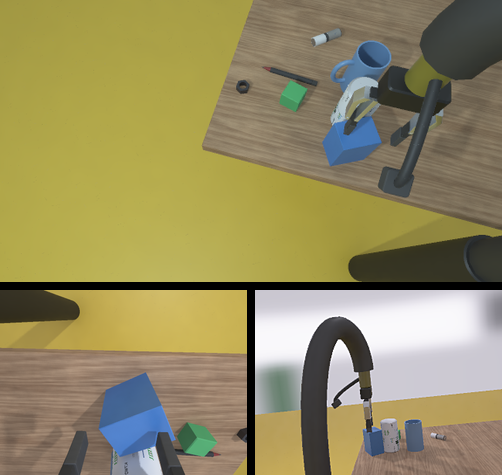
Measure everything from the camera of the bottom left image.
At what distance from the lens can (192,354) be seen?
22.0 centimetres

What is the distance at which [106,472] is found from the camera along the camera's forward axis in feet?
1.065

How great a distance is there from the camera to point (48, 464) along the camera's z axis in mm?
307

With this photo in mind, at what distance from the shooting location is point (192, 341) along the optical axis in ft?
2.691

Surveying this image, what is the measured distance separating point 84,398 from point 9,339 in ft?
2.820

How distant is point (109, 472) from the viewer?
0.325 m

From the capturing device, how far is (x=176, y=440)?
28.0 cm

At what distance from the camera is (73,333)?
0.782 metres

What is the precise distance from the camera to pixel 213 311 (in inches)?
29.94

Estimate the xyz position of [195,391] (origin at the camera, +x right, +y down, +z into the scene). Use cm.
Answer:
(12.1, 1.7, 23.1)

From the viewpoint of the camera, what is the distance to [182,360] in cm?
20.9

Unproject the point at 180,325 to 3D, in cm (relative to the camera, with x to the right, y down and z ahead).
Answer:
(31.1, -30.9, 78.2)

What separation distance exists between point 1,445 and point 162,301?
2.800 ft

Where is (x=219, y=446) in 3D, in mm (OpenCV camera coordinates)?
(210, 142, 291)
